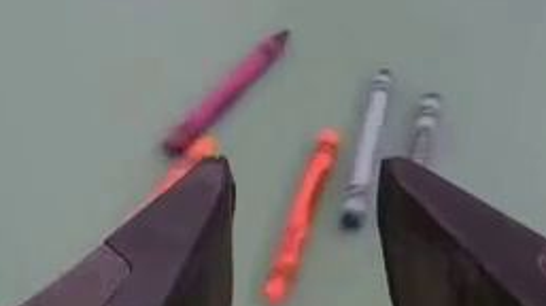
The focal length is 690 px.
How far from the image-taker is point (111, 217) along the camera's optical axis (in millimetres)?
281

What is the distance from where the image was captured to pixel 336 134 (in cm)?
32.3

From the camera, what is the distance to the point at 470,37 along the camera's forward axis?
14.66 inches

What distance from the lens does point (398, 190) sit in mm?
96

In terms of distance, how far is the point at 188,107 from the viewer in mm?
320

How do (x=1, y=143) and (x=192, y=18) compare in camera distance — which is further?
(x=192, y=18)

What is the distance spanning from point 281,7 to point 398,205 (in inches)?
11.23

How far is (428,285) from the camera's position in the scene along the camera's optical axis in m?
0.088

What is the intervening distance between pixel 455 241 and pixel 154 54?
0.903ft

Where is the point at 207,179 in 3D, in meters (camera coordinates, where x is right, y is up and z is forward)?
(-0.009, -0.004, 0.098)

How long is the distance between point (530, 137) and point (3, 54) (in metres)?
0.256

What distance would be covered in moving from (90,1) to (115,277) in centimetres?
30.8

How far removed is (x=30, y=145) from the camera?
0.295 meters

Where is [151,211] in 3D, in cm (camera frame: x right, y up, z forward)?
(-1.5, -0.7, 8.6)

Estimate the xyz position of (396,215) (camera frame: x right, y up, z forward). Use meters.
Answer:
(0.017, -0.008, 0.098)

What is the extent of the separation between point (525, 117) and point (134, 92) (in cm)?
19.1

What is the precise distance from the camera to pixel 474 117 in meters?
0.340

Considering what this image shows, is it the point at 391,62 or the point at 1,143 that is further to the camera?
the point at 391,62

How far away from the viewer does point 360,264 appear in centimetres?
28.9

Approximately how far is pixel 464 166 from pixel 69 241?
0.177 metres
